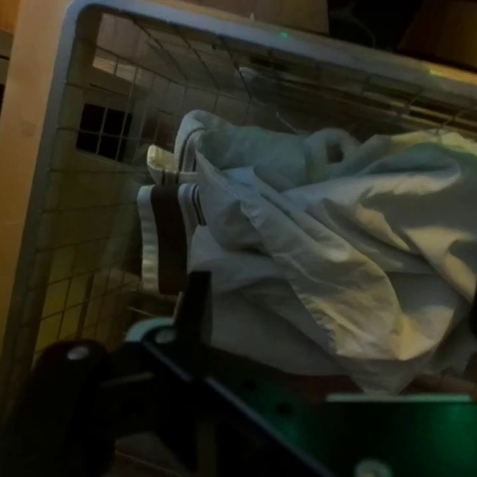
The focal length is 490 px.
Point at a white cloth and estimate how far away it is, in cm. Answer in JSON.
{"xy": [346, 244], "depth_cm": 37.5}
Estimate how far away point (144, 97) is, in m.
0.466
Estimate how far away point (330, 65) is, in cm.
33.1
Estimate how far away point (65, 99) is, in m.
0.352
